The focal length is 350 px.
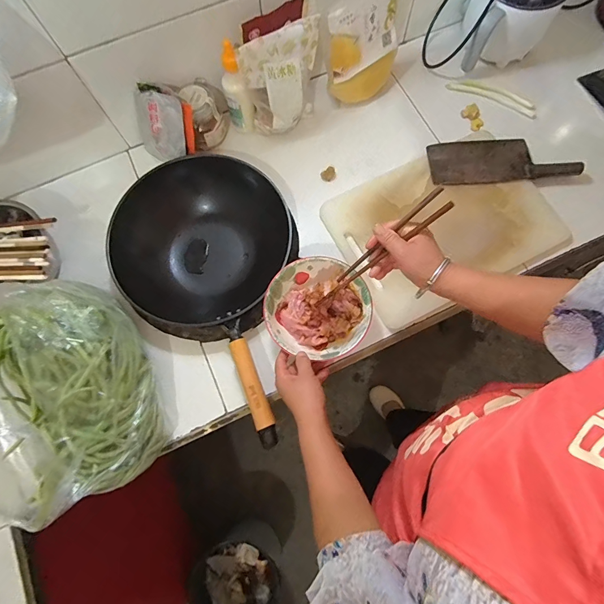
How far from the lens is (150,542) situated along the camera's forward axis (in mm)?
986

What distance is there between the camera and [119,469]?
0.487 m

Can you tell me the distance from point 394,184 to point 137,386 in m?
0.571

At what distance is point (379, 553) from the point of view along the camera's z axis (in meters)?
0.351

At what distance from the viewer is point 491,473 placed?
268 millimetres

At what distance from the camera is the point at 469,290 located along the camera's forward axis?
17.06 inches

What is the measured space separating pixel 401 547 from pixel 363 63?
2.614 ft

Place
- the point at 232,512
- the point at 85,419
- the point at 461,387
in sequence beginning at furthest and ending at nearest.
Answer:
the point at 461,387, the point at 232,512, the point at 85,419

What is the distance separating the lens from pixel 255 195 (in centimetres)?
64.9

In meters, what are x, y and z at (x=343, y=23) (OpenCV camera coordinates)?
(0.071, -0.483, 0.609)

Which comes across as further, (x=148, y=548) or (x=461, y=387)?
(x=461, y=387)

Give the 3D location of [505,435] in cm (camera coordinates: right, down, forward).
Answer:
(16.4, 10.8, 28.3)

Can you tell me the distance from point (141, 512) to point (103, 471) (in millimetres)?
676

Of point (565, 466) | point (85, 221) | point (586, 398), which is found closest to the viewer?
point (565, 466)

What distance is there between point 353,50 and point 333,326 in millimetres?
521

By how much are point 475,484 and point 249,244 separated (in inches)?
22.07

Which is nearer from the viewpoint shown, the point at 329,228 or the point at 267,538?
the point at 329,228

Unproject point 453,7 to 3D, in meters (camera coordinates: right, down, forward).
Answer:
(0.330, -0.641, 0.765)

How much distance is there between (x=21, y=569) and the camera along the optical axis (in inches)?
21.70

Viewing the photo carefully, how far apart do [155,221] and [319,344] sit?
35.3 cm

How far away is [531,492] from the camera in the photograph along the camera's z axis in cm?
23.6

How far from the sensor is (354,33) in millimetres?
638

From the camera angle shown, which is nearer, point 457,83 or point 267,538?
point 457,83
